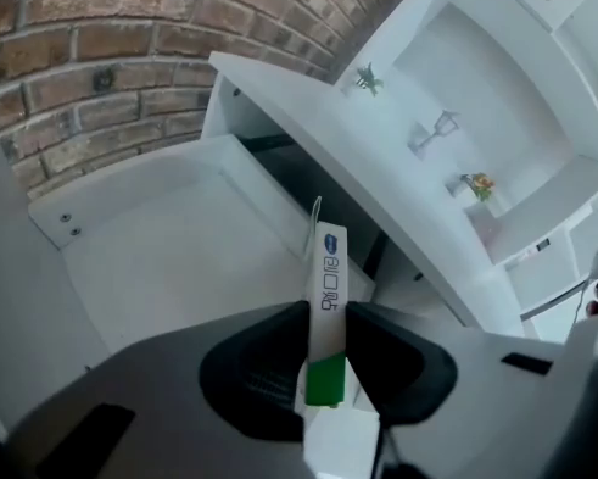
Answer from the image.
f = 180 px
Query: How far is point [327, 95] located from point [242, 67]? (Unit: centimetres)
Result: 17.4cm
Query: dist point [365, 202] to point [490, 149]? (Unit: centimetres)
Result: 70.6cm
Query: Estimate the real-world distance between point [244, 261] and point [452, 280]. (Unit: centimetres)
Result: 26.5cm
